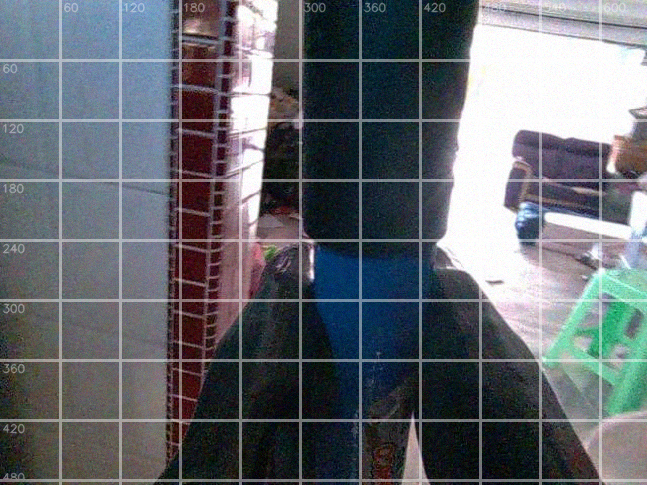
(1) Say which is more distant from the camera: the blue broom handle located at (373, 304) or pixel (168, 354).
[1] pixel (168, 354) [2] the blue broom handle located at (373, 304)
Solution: [1] pixel (168, 354)
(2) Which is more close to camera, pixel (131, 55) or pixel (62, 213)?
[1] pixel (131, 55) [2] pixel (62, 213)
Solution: [1] pixel (131, 55)
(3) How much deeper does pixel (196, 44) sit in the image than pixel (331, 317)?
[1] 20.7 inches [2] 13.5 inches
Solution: [2] 13.5 inches
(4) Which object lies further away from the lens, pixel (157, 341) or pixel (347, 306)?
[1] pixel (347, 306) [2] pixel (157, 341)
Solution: [2] pixel (157, 341)
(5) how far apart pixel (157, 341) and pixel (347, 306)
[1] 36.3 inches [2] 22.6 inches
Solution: [2] 22.6 inches
